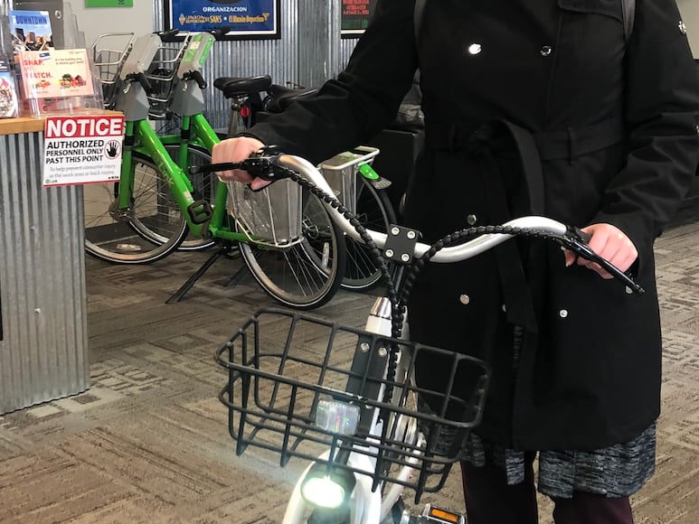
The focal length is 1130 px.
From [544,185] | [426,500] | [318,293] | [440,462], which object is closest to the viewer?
[440,462]

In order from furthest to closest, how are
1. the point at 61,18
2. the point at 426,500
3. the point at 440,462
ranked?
the point at 61,18 > the point at 426,500 > the point at 440,462

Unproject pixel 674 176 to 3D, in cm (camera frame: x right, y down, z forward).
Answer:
(49, -13, 170)

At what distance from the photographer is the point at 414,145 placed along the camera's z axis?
5323 millimetres

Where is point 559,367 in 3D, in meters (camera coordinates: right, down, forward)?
(0.32, 0.16, 1.74)

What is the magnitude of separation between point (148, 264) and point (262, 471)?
255cm

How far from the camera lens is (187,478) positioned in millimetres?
3102

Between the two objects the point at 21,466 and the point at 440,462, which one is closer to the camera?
the point at 440,462

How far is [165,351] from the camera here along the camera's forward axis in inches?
163

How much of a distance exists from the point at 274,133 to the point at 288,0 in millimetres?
5374

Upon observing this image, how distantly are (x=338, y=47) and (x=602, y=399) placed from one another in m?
5.50

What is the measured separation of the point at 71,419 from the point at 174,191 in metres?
1.82

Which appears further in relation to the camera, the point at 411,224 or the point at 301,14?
the point at 301,14

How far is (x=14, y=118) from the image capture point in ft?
11.0

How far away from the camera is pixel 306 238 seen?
4703mm

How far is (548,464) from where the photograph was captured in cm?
188

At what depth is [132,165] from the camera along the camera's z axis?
211 inches

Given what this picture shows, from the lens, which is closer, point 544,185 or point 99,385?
point 544,185

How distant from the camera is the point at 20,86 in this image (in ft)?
11.2

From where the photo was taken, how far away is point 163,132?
5511 mm

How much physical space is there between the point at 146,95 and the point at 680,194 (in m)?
3.87

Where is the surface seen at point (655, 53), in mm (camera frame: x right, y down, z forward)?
(470, -321, 1716)

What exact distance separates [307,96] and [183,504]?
4.53 feet
